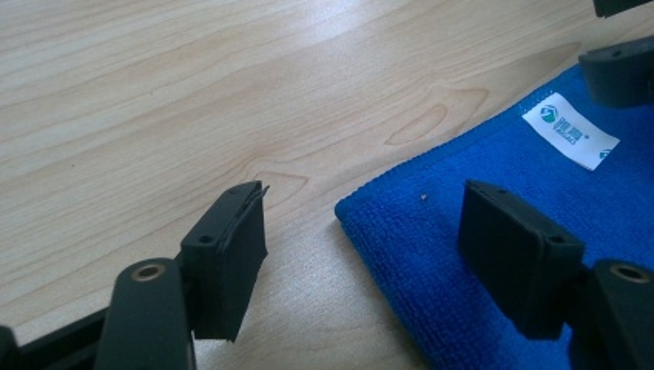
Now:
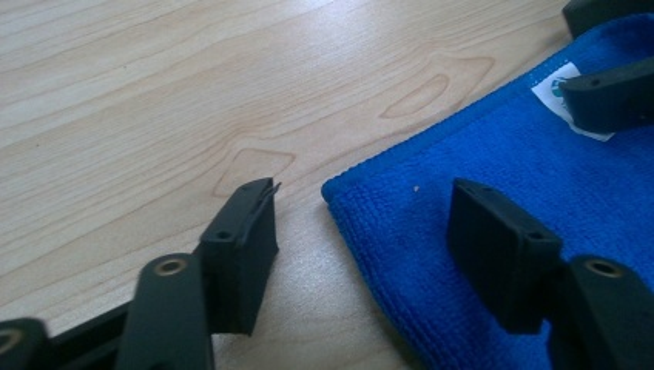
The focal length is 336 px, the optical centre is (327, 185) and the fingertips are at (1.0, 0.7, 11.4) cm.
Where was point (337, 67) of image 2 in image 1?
[345, 96]
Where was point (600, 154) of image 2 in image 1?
[584, 180]
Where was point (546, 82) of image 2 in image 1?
[536, 110]
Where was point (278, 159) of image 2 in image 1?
[292, 182]
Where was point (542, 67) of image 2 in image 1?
[529, 97]
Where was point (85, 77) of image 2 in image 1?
[115, 103]
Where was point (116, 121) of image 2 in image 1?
[144, 143]
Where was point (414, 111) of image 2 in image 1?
[415, 139]
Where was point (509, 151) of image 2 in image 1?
[503, 176]
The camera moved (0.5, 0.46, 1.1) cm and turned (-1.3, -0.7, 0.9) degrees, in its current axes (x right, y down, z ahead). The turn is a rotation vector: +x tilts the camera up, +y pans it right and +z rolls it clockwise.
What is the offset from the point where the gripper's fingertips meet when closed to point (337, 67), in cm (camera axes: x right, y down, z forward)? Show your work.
Same point in image 1: (345, 96)
Lens distortion: small
Without the rotation = (345, 96) rotated by (1.3, 0.7, -0.9) degrees = (348, 87)
Shift in y = 87 - 67 = 20 px
Pixels from centre = 87 - 185 = -98 px
Depth = (focal length * move down - pixels from centre * move ahead) / shift = (336 * 0.46 - (-98) * 1.1) / 20 = (154.56 - (-107.8)) / 20 = 262.36 / 20 = 13.1 cm
Right of the camera = (x - centre x) * depth / focal length = (337 - 327) * 13.1 / 336 = 0.4 cm
Down from the camera = (y - centre y) * depth / focal length = (67 - 185) * 13.1 / 336 = -4.6 cm
From the fingertips = (right, down, depth) - fingertips = (0.4, -4.6, 13.1) - (1.0, 0.7, 11.4) = (-0.6, -5.3, 1.7) cm
If I closed now, would that point be between the fingertips? no
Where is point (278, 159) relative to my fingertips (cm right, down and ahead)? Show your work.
Same point in image 1: (292, 182)
Lens distortion: small
Without the rotation = (292, 182) rotated by (1.3, 0.7, -0.9) degrees = (296, 175)
Shift in x = 296 - 278 = 18 px
Pixels from centre = 296 - 327 = -31 px
Depth = (focal length * move right - pixels from centre * move ahead) / shift = (336 * 0.5 - (-31) * 1.1) / 18 = (168 - (-34.1)) / 18 = 202.1 / 18 = 11.2 cm
Right of the camera = (x - centre x) * depth / focal length = (278 - 327) * 11.2 / 336 = -1.6 cm
Down from the camera = (y - centre y) * depth / focal length = (159 - 185) * 11.2 / 336 = -0.9 cm
From the fingertips = (right, down, depth) - fingertips = (-1.6, -0.9, 11.2) - (1.0, 0.7, 11.4) = (-2.6, -1.6, -0.2) cm
If I closed now, would that point be between the fingertips? maybe
